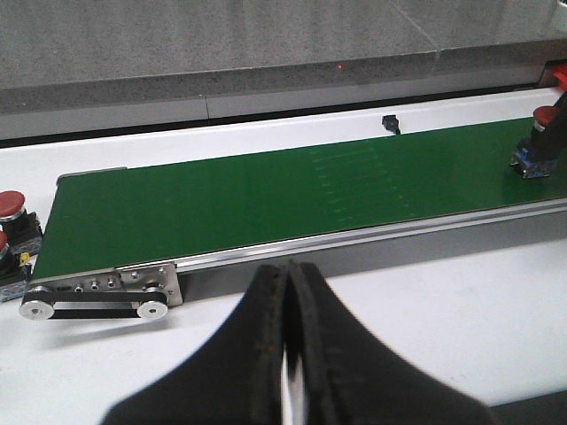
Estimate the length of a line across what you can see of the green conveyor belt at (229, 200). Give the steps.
Actual span ≈ 51.6 cm
Edge pixels: (46, 229), (508, 157)
Apparent span = √((508 - 46)² + (229 - 157)²) = 468 px
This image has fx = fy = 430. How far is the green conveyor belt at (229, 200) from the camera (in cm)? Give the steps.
Depth = focal length · actual span / apparent span = 430 · 51.6 / 468 = 47.4 cm
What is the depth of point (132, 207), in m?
0.467
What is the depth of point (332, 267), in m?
0.488
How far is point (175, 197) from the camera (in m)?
0.478
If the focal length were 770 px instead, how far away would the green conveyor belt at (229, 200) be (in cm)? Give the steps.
Depth = focal length · actual span / apparent span = 770 · 51.6 / 468 = 84.9 cm
